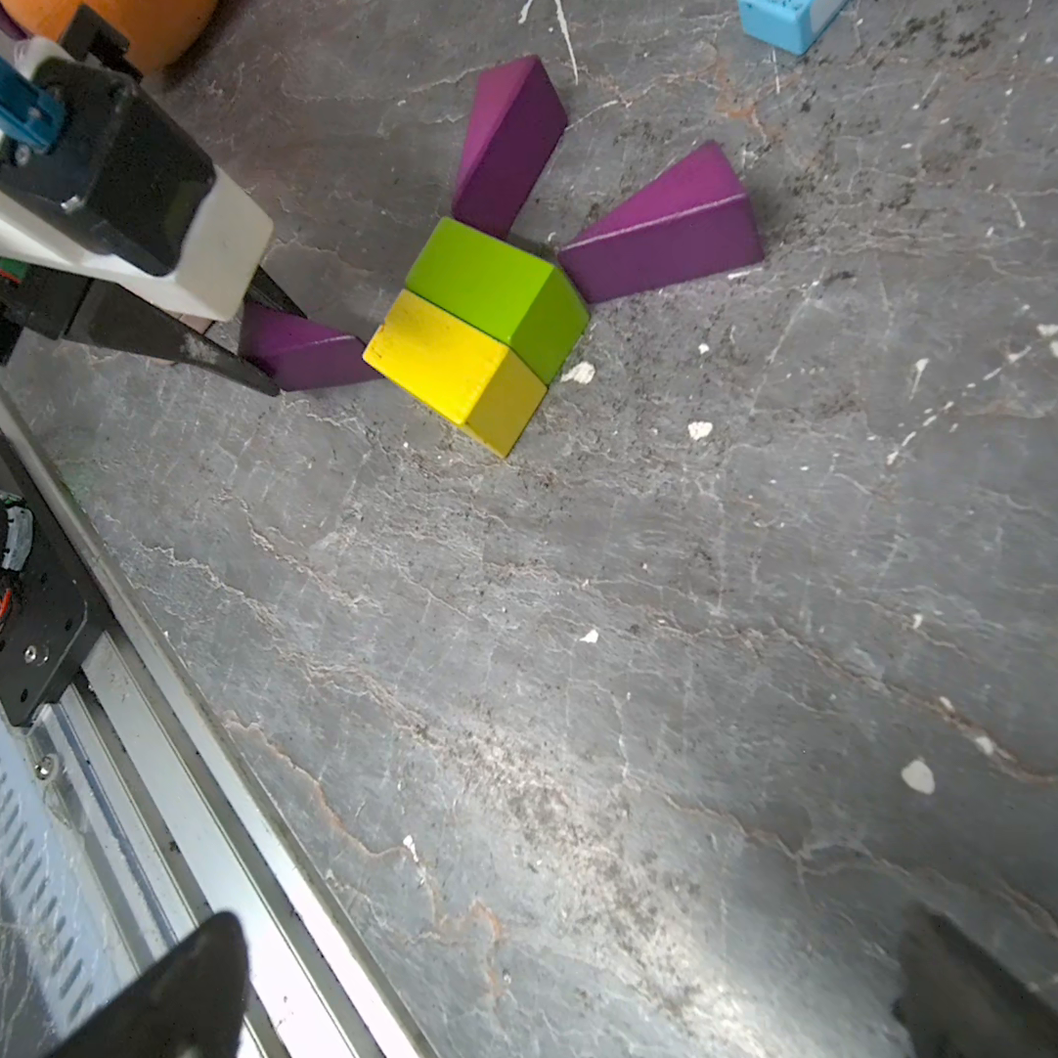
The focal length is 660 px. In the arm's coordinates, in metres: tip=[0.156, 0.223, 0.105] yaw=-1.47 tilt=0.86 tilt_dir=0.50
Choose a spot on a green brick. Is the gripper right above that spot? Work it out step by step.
Green brick: at (479, 279)
Spot straight below the gripper: (734, 874)
Gap right in the image ≈ -0.070 m
Gap up in the image ≈ 0.178 m
Image right, in the arm's axes = (cos(yaw), sin(yaw)) = (cos(-1.47), sin(-1.47)) = (0.101, -0.995)
Image up, in the arm's axes = (-sin(yaw), cos(yaw)) = (0.995, 0.101)
Move = gap right × image right + gap up × image up = -0.070 × (0.101, -0.995) + 0.178 × (0.995, 0.101) = (0.170, 0.088) m
New position = tip + move = (0.156, 0.223) + (0.170, 0.088) = (0.326, 0.311) m
Distance to move = √(0.170² + 0.088²) = 0.191 m
Lined up (within 0.02 m)? 0.191 ≥ 0.02, so no
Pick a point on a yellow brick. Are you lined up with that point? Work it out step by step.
Yellow brick: at (427, 352)
Spot straight below the gripper: (734, 874)
Gap right in the image ≈ -0.091 m
Gap up in the image ≈ 0.156 m
Image right, in the arm's axes = (cos(yaw), sin(yaw)) = (cos(-1.47), sin(-1.47)) = (0.101, -0.995)
Image up, in the arm's axes = (-sin(yaw), cos(yaw)) = (0.995, 0.101)
Move = gap right × image right + gap up × image up = -0.091 × (0.101, -0.995) + 0.156 × (0.995, 0.101) = (0.146, 0.106) m
New position = tip + move = (0.156, 0.223) + (0.146, 0.106) = (0.302, 0.329) m
Distance to move = √(0.146² + 0.106²) = 0.180 m
Lined up (within 0.02 m)? 0.180 ≥ 0.02, so no
